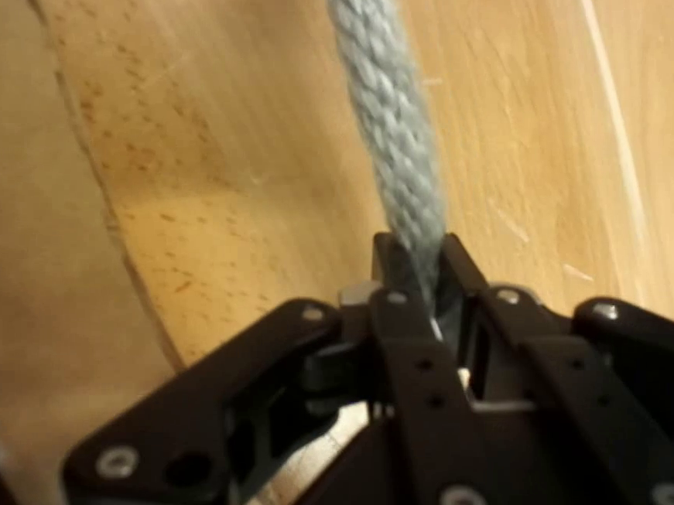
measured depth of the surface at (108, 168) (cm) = 15.3
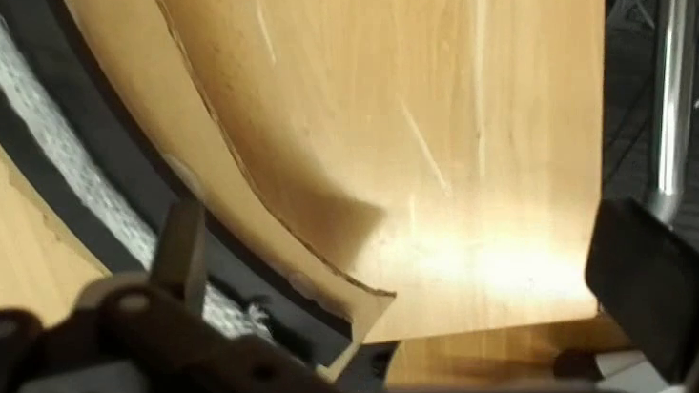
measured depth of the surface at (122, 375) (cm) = 10.3
